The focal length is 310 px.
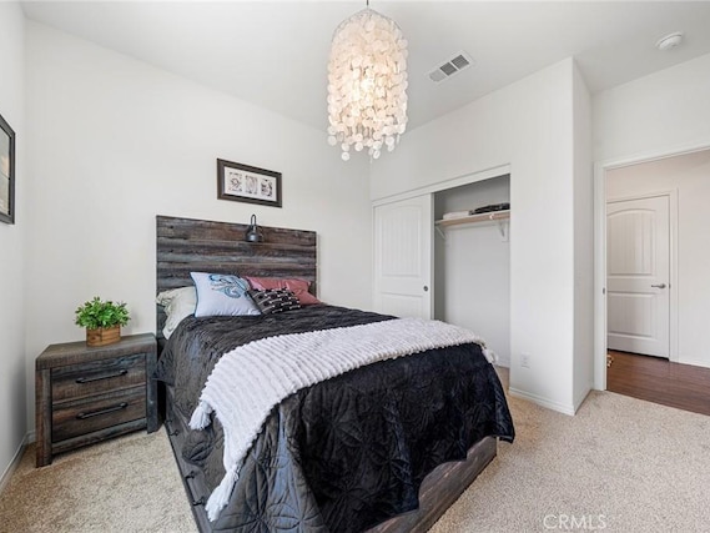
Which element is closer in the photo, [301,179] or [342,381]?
[342,381]

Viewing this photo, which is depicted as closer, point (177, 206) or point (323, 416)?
point (323, 416)

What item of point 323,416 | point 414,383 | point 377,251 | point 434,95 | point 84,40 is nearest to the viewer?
point 323,416

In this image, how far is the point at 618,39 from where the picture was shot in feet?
7.11

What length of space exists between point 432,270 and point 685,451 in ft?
7.57

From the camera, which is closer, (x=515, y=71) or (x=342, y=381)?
(x=342, y=381)

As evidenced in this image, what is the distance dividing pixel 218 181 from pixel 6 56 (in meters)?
1.36

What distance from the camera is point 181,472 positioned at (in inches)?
66.4

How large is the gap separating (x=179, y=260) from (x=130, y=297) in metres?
0.43

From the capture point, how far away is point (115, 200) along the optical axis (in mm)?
2372

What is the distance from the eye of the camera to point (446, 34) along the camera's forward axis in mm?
2178

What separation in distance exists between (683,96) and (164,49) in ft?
13.1

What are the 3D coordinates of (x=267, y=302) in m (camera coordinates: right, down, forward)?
(-0.66, 0.28, 2.40)

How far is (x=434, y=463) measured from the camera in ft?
4.26

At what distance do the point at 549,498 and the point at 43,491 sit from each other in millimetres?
2451

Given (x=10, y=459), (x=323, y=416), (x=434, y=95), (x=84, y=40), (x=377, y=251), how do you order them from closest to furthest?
1. (x=323, y=416)
2. (x=10, y=459)
3. (x=84, y=40)
4. (x=434, y=95)
5. (x=377, y=251)

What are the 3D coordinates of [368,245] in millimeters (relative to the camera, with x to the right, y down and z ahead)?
(184, -275, 4091)

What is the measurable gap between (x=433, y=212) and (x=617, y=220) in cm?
261

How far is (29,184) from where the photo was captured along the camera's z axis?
81.6 inches

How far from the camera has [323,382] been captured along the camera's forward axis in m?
1.05

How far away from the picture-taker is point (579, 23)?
205cm

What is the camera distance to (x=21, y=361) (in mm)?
1972

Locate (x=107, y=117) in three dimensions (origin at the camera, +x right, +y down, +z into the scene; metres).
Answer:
(-1.83, -1.10, 2.36)
